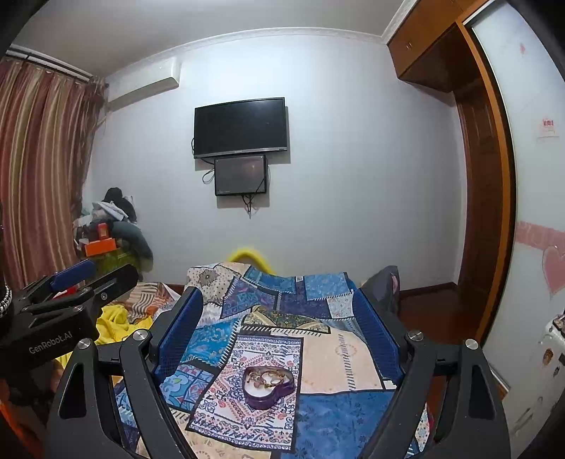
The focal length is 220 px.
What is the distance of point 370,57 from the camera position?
1.36 metres

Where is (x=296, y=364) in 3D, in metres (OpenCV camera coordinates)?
(0.047, 0.295, 0.427)

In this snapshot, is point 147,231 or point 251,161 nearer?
point 251,161

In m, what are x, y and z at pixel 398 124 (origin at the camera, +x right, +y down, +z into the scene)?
(1.049, -0.927, 1.475)

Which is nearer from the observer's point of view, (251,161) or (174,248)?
(251,161)

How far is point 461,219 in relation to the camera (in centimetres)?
156.3

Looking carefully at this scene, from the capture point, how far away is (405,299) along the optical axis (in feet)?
5.64

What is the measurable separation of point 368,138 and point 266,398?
5.842 ft

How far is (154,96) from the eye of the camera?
1.53 meters

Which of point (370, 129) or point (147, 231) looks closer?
point (370, 129)

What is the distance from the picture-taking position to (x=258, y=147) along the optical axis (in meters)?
1.52

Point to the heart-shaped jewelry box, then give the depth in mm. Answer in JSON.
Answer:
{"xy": [269, 385], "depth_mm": 336}

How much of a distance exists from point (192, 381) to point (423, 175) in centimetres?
204.7

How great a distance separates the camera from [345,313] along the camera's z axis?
76.6cm

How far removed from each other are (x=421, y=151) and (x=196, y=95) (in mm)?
2017

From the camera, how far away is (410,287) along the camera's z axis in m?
1.74

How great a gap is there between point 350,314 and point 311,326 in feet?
0.91

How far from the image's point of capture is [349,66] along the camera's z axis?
4.605ft
